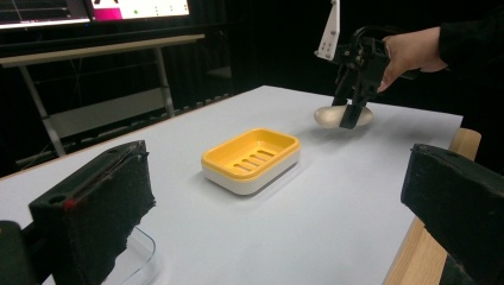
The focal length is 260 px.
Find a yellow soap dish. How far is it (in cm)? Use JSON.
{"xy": [244, 163], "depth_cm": 37.5}
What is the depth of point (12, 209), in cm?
32.8
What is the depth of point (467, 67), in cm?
34.8
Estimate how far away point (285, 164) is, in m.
0.352
